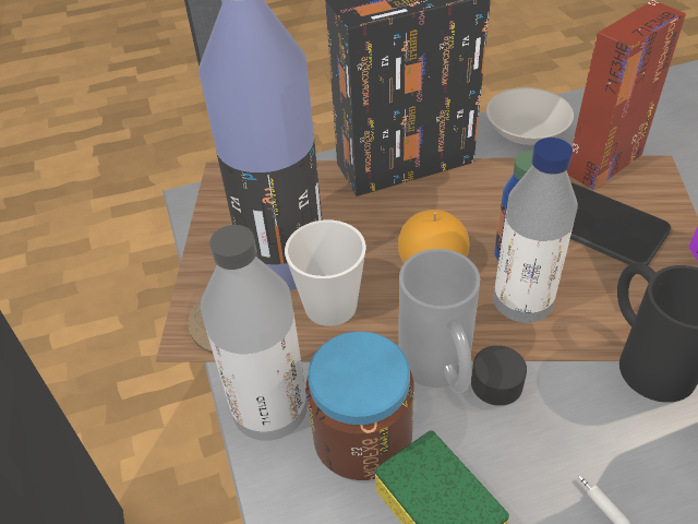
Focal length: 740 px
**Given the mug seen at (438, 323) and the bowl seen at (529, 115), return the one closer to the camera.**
the mug

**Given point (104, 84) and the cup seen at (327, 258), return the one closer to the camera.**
the cup seen at (327, 258)

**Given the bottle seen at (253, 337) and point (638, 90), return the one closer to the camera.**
the bottle seen at (253, 337)

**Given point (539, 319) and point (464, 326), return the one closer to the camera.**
point (464, 326)

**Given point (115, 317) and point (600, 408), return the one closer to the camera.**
point (600, 408)

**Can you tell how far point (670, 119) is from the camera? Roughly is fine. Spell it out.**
ninety centimetres

